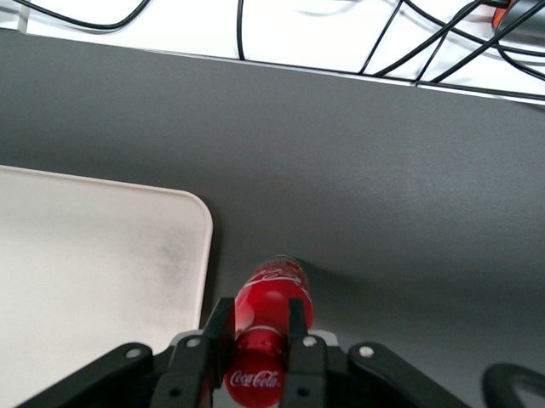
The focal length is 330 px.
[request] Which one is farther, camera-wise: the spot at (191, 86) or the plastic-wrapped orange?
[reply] Plastic-wrapped orange not found
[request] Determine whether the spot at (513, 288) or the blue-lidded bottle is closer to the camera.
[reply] Can't see any blue-lidded bottle
